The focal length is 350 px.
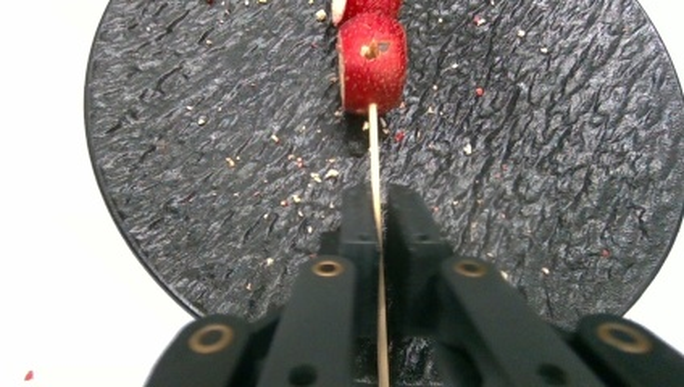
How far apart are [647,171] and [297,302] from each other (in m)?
0.131

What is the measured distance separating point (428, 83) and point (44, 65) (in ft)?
0.499

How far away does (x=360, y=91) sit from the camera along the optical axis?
10.2cm

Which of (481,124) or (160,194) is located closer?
(160,194)

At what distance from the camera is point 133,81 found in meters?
0.116

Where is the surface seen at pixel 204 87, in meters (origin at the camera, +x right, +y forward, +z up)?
(-0.049, 0.124, 0.038)

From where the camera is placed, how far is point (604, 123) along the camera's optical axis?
13.0 cm

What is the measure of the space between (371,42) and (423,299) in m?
0.070

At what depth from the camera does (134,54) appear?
11.9 cm

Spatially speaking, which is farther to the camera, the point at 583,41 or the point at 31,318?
the point at 583,41

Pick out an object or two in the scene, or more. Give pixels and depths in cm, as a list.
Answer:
- skewer (375,162): 12.2 cm

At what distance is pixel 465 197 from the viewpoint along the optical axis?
122mm

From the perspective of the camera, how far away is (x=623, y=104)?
5.16 inches

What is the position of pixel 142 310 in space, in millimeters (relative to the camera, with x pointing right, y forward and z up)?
(-64, 112, -38)

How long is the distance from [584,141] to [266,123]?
117 mm

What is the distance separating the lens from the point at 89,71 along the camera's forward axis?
111 millimetres

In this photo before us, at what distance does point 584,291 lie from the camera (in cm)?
10.5
